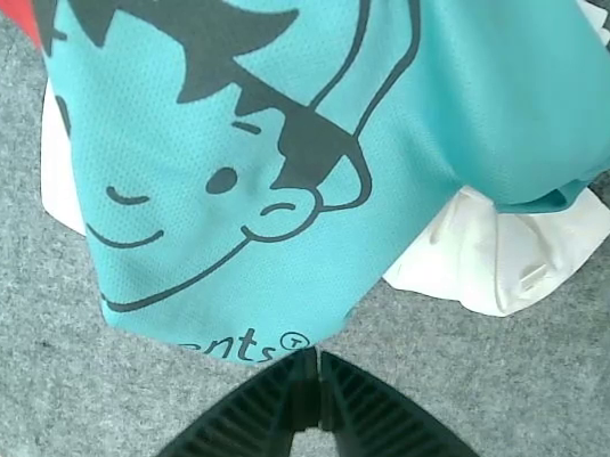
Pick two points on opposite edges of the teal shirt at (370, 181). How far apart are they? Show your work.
Real span ≈ 22.1 cm
Endpoints: (41, 181), (590, 181)
Span in the image = 590 - 41 = 549 px
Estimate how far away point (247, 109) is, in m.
0.13
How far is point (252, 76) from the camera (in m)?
0.12
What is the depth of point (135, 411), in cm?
28.0
